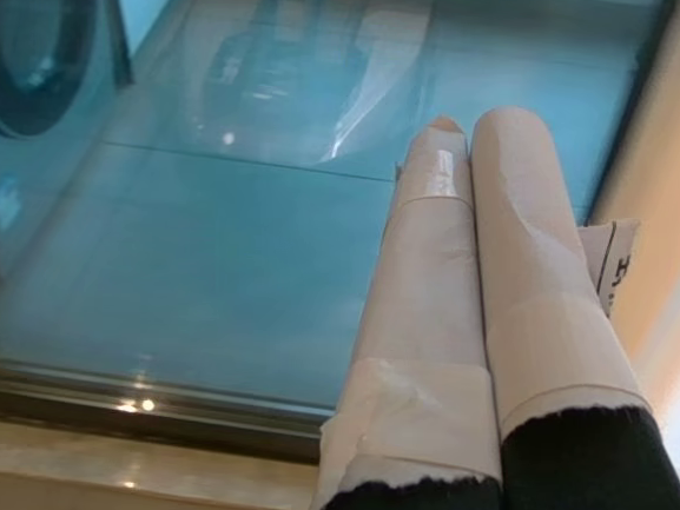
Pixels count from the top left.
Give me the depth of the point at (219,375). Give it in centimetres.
114.6 cm from the camera.
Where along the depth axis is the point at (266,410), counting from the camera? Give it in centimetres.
I'd estimate 120.5 cm.
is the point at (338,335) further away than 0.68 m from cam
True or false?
true
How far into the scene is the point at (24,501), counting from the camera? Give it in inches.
48.6 in from the camera.
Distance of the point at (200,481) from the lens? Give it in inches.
About 48.6 in from the camera.
